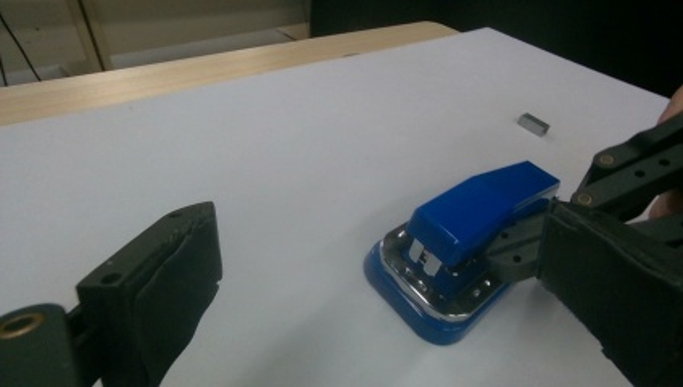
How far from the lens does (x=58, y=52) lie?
3.546 ft

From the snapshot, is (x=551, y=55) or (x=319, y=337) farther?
(x=551, y=55)

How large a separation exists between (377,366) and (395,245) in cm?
5.4

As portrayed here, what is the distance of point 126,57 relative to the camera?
1232 mm

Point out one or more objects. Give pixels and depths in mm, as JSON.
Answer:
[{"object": "blue stapler", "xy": [474, 207], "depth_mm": 143}, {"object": "small grey block", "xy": [533, 123], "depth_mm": 305}]

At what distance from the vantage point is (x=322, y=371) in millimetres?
139

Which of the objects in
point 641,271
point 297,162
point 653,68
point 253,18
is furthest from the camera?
point 253,18

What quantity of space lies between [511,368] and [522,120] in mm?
233

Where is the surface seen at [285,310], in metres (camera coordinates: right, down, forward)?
(-0.025, 0.052, 0.156)

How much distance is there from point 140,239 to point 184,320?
19 millimetres

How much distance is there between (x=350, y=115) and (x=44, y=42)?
123.7cm

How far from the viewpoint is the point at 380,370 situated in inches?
5.61

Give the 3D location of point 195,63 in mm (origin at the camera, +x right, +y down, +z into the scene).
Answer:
(-150, -133, 357)

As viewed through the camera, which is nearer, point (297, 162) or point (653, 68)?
point (297, 162)

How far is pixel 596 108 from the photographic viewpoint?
0.366 m

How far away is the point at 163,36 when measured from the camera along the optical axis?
1.289 metres

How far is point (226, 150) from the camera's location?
23.1 centimetres

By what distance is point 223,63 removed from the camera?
36.6cm
